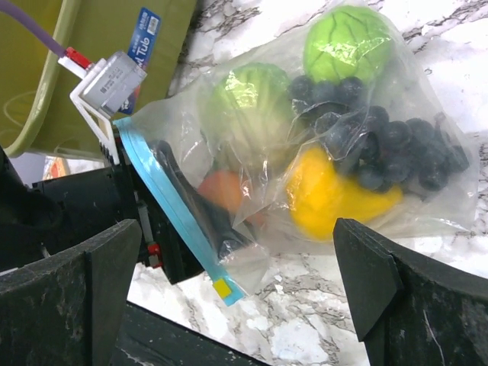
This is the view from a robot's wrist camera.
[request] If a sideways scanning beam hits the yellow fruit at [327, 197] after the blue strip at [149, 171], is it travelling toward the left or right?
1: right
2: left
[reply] 1
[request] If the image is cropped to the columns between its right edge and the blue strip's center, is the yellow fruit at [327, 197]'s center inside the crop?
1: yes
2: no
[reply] 1
